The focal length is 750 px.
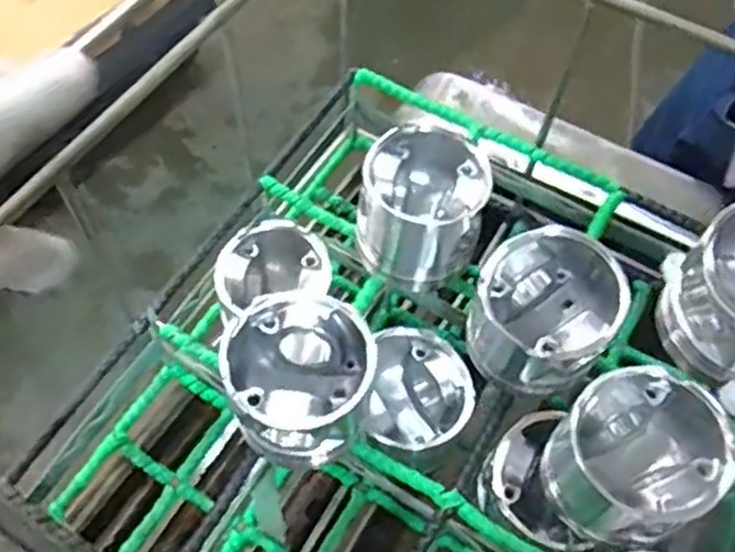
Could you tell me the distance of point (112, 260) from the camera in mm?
1556

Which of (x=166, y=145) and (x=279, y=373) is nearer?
(x=279, y=373)

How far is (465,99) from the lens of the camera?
78.4 centimetres

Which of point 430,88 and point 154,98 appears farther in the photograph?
point 154,98

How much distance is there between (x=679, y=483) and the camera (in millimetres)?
441

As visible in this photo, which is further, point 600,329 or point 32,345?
point 32,345

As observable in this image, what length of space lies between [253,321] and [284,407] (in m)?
0.06

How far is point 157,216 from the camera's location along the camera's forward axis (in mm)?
1598

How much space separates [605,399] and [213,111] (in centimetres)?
139.2

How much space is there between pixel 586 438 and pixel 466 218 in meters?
0.17

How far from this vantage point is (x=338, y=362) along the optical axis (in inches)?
19.58

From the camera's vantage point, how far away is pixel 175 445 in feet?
2.07

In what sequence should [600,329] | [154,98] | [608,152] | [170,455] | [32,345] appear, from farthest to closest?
1. [154,98]
2. [32,345]
3. [608,152]
4. [170,455]
5. [600,329]

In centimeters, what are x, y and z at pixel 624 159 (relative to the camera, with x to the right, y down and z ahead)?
(25.2, -11.4, 74.3)

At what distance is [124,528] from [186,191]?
3.653 feet

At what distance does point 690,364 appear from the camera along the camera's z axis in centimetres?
50.5

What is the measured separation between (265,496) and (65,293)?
1082 millimetres

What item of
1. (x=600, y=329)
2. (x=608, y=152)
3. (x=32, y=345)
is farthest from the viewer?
(x=32, y=345)

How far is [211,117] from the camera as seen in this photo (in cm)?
167.7

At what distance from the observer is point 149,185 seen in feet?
5.20

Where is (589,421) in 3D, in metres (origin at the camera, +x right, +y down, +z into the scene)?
(0.137, 0.090, 0.465)

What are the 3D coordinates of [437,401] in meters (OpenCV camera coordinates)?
(0.054, 0.097, 0.580)

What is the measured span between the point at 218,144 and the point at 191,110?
95mm
